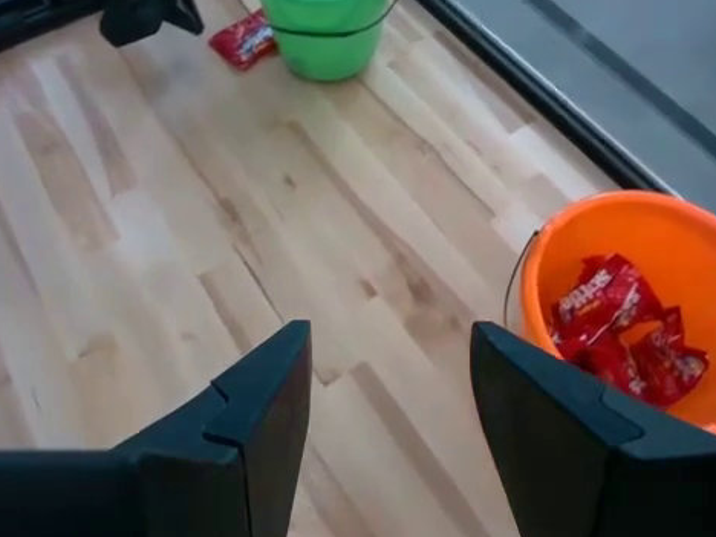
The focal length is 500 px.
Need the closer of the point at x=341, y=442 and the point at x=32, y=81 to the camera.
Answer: For the point at x=341, y=442 versus the point at x=32, y=81, closer to the camera is the point at x=341, y=442.
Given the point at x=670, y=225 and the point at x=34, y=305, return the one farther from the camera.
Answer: From the camera's viewpoint, the farther of the point at x=670, y=225 and the point at x=34, y=305 is the point at x=34, y=305.
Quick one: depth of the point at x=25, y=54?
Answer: The point at x=25, y=54 is at a depth of 60.0cm.
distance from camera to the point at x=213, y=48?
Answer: The range from the camera to the point at x=213, y=48 is 59.8cm.
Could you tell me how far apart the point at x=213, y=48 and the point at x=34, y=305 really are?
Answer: The direct distance between the point at x=213, y=48 and the point at x=34, y=305 works out to 35.4cm.
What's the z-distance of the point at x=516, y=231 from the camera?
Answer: Looking through the camera, the point at x=516, y=231 is about 48.6cm away.
